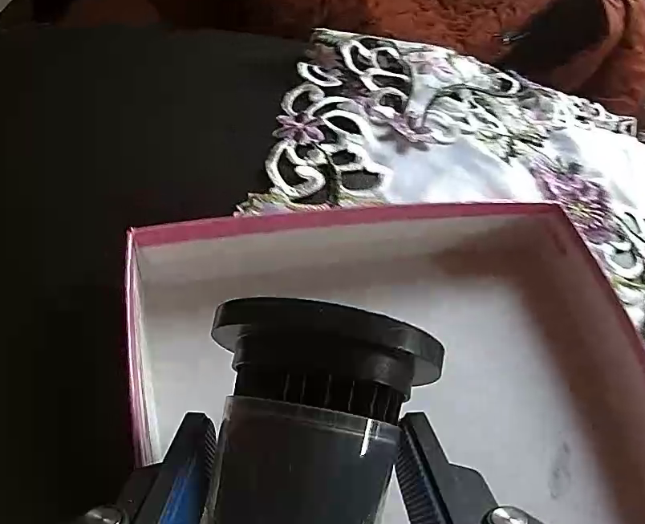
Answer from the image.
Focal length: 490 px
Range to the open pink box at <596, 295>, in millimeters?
190 millimeters.

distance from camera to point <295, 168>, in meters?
0.24 meters.

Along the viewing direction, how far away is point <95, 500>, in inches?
5 inches.

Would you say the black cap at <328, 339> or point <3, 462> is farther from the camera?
Point <3, 462>.

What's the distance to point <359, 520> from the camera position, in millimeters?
96 millimeters.

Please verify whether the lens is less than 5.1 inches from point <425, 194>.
No.

